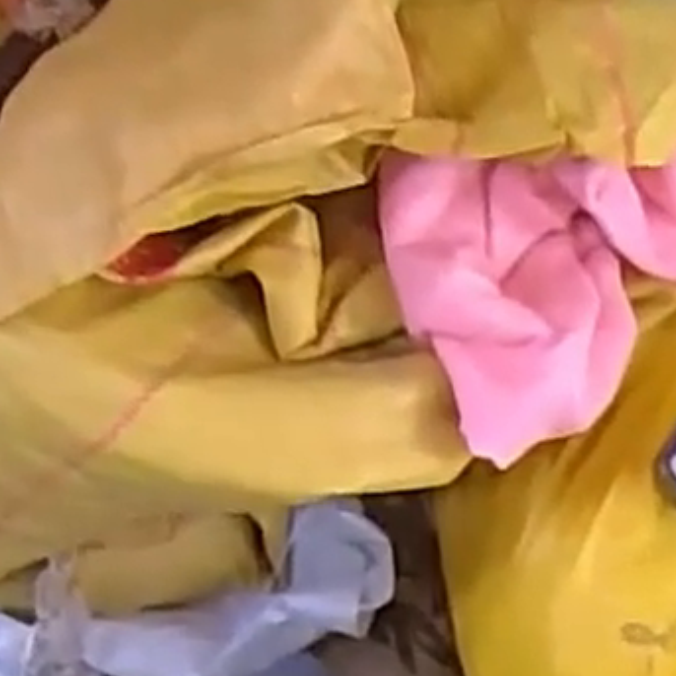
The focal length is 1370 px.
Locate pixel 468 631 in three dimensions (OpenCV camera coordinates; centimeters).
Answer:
(5.5, 12.5, 59.4)

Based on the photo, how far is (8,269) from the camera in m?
0.516

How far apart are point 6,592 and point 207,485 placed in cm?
16.4

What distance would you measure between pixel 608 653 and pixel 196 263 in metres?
0.226

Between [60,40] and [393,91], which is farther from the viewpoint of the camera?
[60,40]

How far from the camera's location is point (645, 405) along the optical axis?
0.590m

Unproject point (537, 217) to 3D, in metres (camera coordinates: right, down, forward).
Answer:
(0.086, -0.052, 0.592)

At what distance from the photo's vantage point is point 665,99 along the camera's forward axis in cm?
51.4

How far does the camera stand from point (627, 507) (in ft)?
1.869

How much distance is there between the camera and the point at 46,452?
544 mm

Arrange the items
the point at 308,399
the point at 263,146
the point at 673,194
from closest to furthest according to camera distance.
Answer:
the point at 263,146
the point at 308,399
the point at 673,194

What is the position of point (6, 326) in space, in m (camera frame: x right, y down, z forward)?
(-0.128, -0.005, 0.530)

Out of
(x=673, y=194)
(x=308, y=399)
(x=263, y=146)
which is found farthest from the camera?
(x=673, y=194)

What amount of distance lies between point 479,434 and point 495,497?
0.205 ft

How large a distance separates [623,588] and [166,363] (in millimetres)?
204

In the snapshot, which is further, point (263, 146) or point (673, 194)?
point (673, 194)

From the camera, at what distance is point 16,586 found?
0.654 m

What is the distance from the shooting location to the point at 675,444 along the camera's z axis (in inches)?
22.05

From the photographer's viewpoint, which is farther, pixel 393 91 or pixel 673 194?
pixel 673 194

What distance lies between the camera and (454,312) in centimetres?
55.7

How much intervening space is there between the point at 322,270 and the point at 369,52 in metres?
0.120

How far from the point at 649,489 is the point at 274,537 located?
181 mm

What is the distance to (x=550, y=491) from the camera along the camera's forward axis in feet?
1.924
